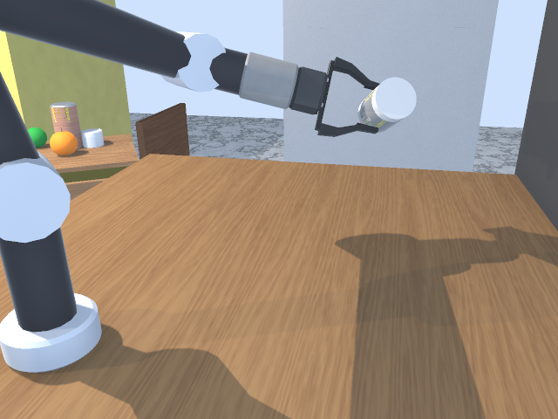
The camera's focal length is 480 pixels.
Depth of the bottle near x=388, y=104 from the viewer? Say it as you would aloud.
Fifty-nine centimetres
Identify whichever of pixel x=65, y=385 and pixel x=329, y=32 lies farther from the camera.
Pixel x=329, y=32
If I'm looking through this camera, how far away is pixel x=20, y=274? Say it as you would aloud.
Forty-three centimetres
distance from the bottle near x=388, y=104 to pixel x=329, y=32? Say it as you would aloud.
Eighty-six centimetres
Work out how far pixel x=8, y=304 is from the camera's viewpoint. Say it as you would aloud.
Fifty-six centimetres
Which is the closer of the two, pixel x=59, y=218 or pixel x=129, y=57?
Pixel x=59, y=218
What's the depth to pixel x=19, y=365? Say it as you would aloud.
Forty-five centimetres
